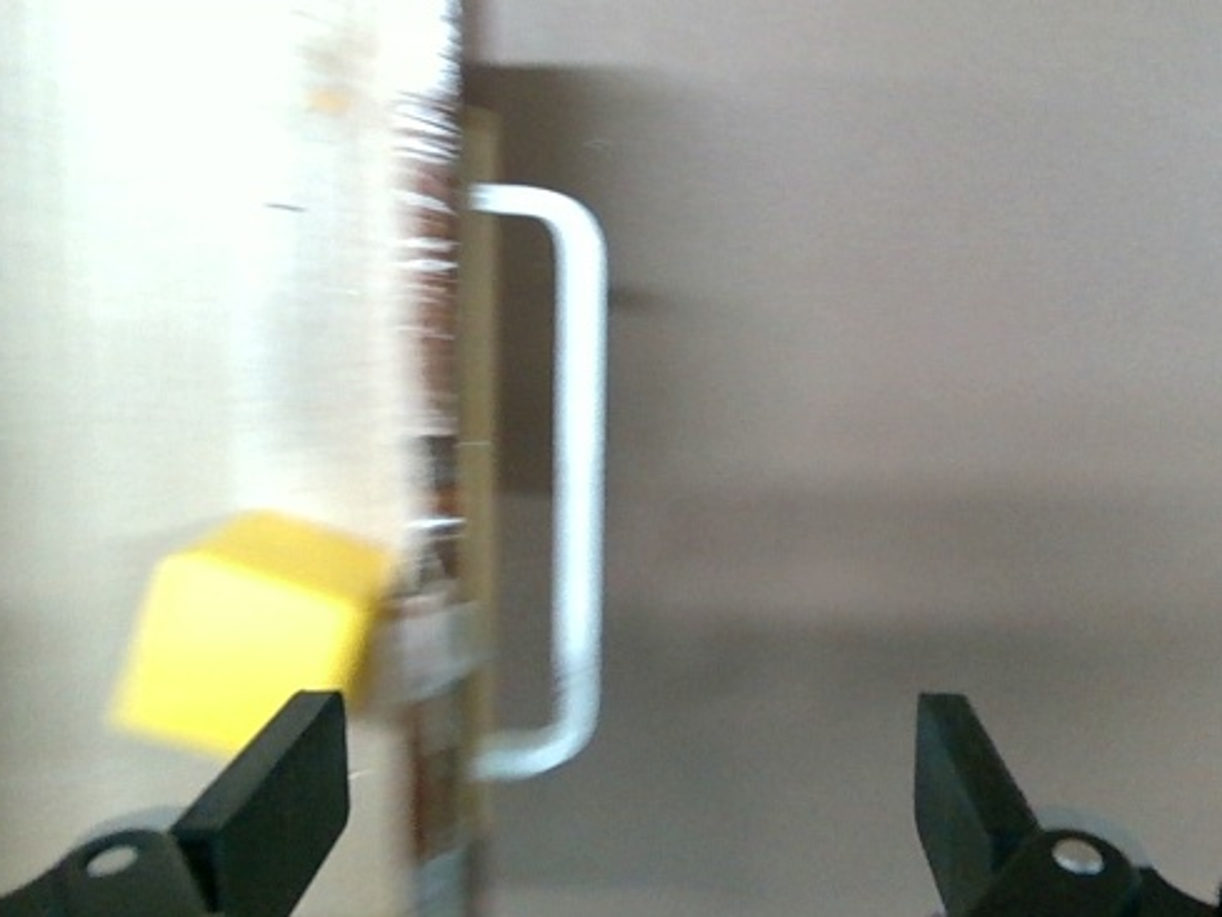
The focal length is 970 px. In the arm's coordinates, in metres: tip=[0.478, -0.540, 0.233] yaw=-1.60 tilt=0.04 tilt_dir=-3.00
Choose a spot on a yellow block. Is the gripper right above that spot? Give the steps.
Yellow block: pixel (256, 613)
Where the gripper would land: (667, 425)
Gap right in the image ~ -0.104 m
Gap up in the image ~ -0.015 m
Image right, in the arm's axes = (cos(yaw), sin(yaw)) = (cos(-1.60), sin(-1.60)) = (-0.029, -1.000)
Image up, in the arm's axes = (-sin(yaw), cos(yaw)) = (1.000, -0.029)
Move = gap right * image right + gap up * image up = -0.104 * (-0.029, -1.000) + (-0.015) * (1.000, -0.029) = (-0.012, 0.104) m
Target = tip + move = (0.478, -0.540) + (-0.012, 0.104) = (0.466, -0.436) m
Distance to move = sqrt((-0.012)**2 + 0.104**2) = 0.105 m
Lined up (within 0.02 m)? 0.105 >= 0.02, so no
